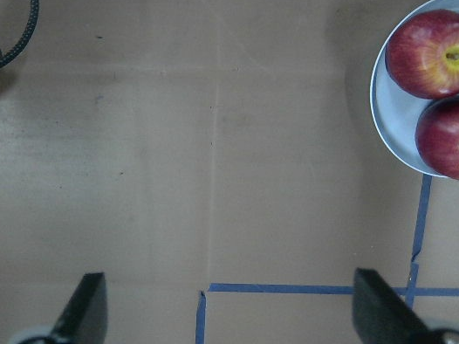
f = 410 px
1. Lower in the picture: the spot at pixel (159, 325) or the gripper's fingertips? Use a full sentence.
In the picture, the spot at pixel (159, 325) appears lower than the gripper's fingertips.
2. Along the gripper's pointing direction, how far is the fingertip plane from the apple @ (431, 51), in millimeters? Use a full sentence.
Only counting the approach direction, the apple @ (431, 51) is forward of the fingertip plane by 198 millimeters.
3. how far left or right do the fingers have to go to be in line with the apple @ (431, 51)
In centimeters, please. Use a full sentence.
The off-center distance of the apple @ (431, 51) from the gripper centerline is 18.7 centimeters to the right.
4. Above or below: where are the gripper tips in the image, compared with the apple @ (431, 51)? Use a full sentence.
The gripper tips appear below the apple @ (431, 51) in the image.
